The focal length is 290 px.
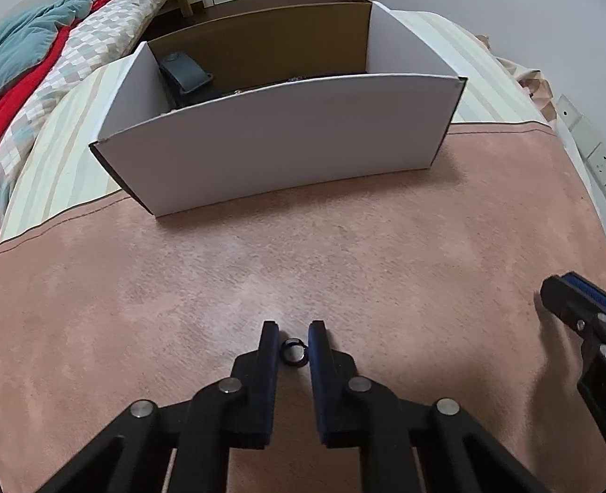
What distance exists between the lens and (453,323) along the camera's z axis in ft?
0.423

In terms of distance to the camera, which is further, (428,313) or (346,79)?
(428,313)

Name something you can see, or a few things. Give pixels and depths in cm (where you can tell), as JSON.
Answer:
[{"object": "pink plush cover", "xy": [243, 273], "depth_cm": 14.7}, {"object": "striped sheet", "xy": [55, 133]}, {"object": "white cardboard box", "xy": [276, 147], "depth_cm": 13.4}]

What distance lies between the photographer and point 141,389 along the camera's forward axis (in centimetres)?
12.1

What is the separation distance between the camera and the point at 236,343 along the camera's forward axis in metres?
0.131

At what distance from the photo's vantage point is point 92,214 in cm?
17.2

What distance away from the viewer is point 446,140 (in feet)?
0.596

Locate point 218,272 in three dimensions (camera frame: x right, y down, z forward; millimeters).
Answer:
(-45, 14, 148)

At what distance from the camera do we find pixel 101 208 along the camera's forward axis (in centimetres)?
17.4

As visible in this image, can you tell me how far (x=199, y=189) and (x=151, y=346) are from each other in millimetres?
91

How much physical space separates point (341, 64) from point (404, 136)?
0.119 metres

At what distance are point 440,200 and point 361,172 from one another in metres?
0.052

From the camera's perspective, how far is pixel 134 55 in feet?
0.458

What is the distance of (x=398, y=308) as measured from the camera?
135mm

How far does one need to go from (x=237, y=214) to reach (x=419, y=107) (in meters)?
0.115

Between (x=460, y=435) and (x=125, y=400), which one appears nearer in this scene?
(x=460, y=435)

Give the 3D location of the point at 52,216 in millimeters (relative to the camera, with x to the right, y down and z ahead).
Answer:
(-215, -28, 176)

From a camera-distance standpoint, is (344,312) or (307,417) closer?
(307,417)
